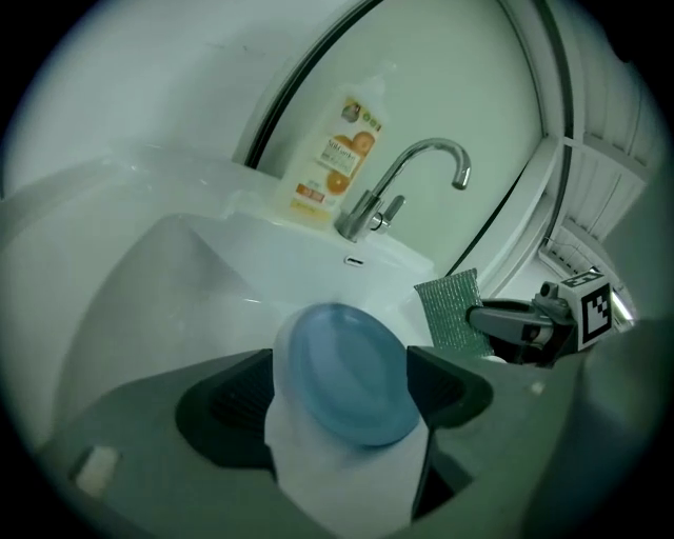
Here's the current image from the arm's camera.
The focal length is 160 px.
If I'm looking through this camera, how far away is the plate @ <347, 368>? Tell me briefly.
Answer: About 235 mm.
Does the spot at pixel <425, 184> appear deeper in the image than the spot at pixel <377, 366>?
Answer: Yes.
How far off is the spot at pixel <409, 307> from whoever took this picture? Tell me briefly.
Answer: I'd estimate 454 mm.
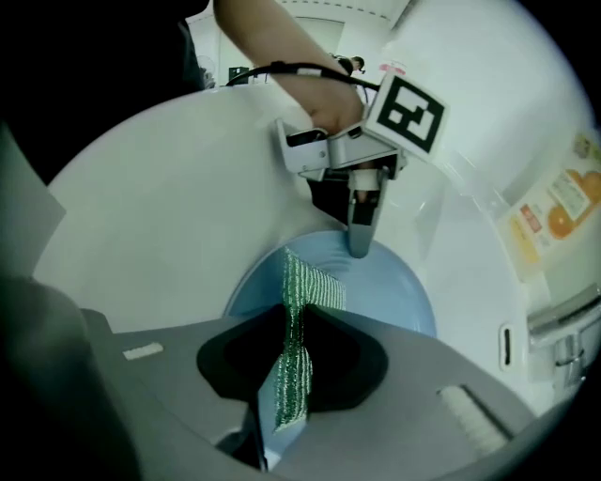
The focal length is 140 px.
If I'm looking through this camera, how far away is the spot at pixel <325, 110>? Tell me briefly.
Answer: About 112 mm.
Does the spot at pixel <300, 158> appear deeper in the image than the spot at pixel <366, 271>?
Answer: No.
How far off is the spot at pixel <394, 140> from whoever took this picture? Tell me briefly.
Answer: I'd estimate 82 mm.
